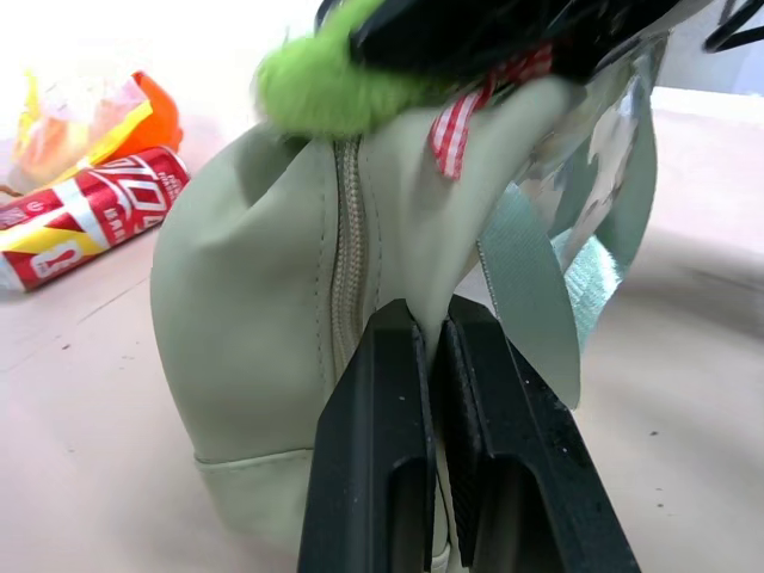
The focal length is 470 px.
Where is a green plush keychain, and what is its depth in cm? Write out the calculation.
Position in the image: (315, 88)
Endpoints: (306, 35), (373, 128)
Size in pixels = sqrt((373 - 306)^2 + (128 - 35)^2) = 115 px
Actual size ≈ 2.5 cm
Depth = focal length * actual size / size in pixels = 470 * 2.5 / 115 = 10.2 cm
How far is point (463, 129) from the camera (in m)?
0.10
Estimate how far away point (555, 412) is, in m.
0.06
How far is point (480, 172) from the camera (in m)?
0.09
